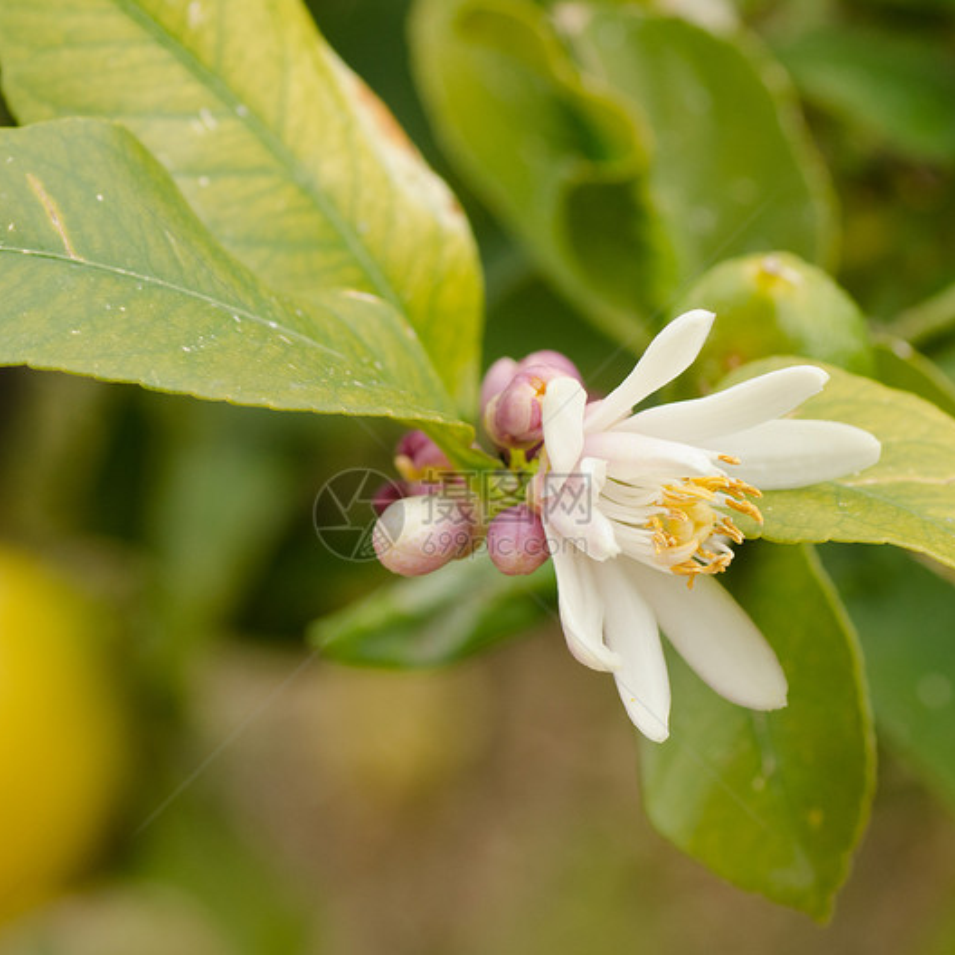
Input: Is it the spot at [760, 178] or the white petal at [729, 407] that's farther from the camera?
Output: the spot at [760, 178]
Input: From where the camera stands, is the spot at [690, 163] or the spot at [0, 248] closer?
Output: the spot at [0, 248]
Input: Distance from the lemon flower at [673, 518] to the cluster of buds at [462, 503]?
Output: about 0.9 inches
Input: How far back from the lens is the cluster of buds?
Output: about 7.3 inches
Input: Estimate the distance between the camera and the lemon flower.
Output: about 7.0 inches
Input: Give me the direct distance from the spot at [690, 163] to the white petal at [729, 407].
Output: about 3.9 inches
